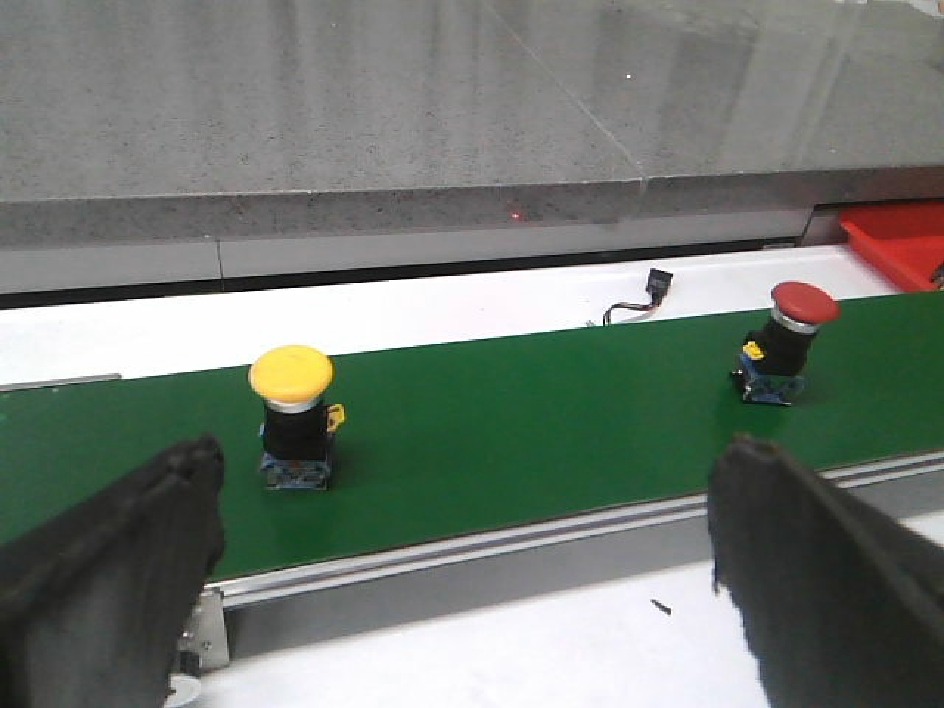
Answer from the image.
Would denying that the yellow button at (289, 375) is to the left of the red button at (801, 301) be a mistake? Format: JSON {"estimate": "yes"}
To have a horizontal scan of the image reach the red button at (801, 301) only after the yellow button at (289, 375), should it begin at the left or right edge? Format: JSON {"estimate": "left"}
